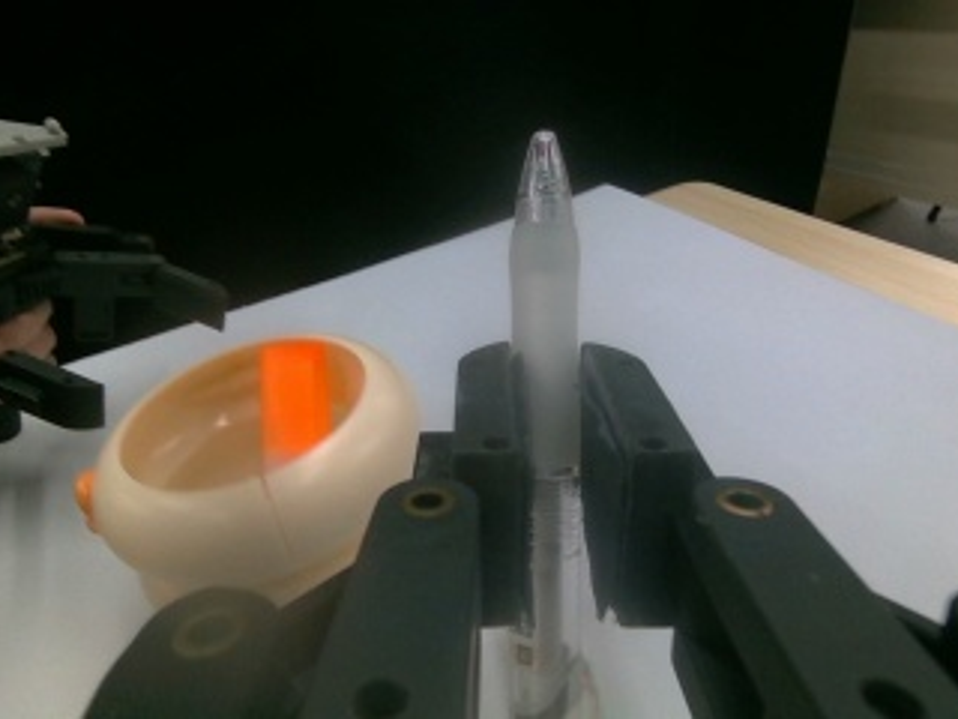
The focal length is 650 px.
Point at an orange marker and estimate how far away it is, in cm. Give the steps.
Pixel: (294, 360)
Opposite edges: (261, 402), (330, 402)
Apparent span = 330 - 261 = 69 px
True span ≈ 2.5 cm
Distance from the camera = focal length · true span / apparent span = 650 · 2.5 / 69 = 23.6 cm
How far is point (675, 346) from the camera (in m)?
0.366
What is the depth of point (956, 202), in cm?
135.5
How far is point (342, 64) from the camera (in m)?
0.793
